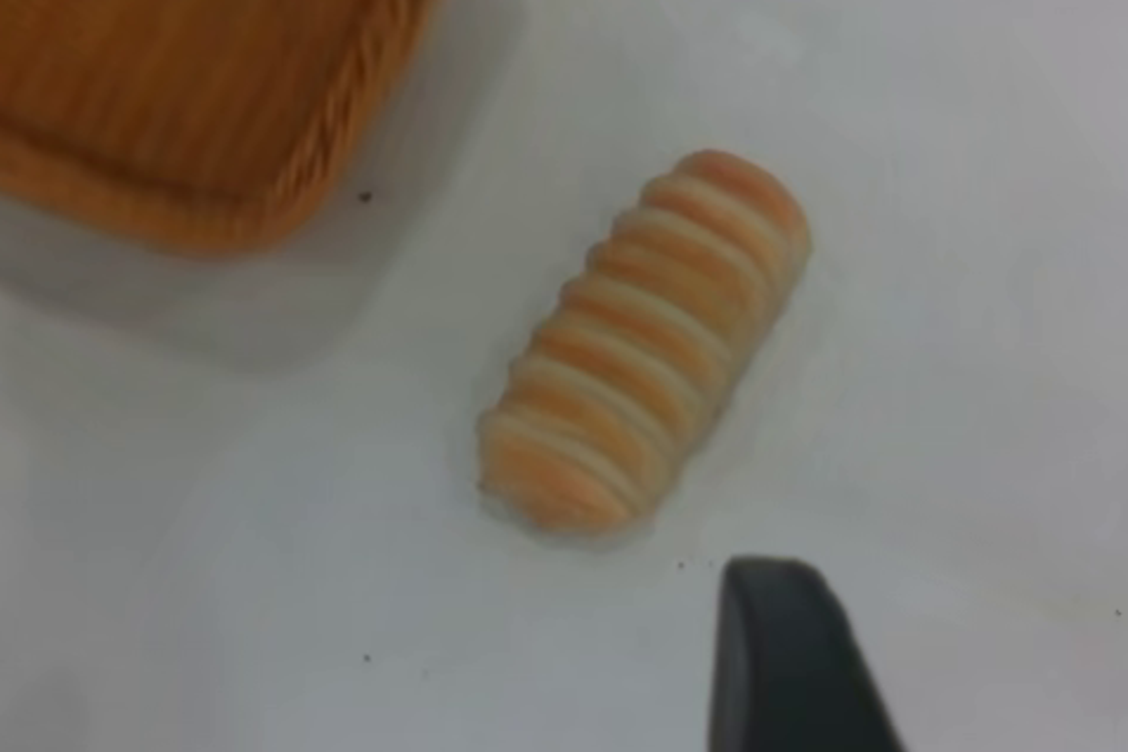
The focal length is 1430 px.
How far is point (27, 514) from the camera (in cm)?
48.6
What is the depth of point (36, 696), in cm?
45.6
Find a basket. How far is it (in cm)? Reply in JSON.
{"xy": [379, 81], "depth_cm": 45.5}
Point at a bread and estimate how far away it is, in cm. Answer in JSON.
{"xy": [644, 341], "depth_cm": 45.1}
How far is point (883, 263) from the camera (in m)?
0.506
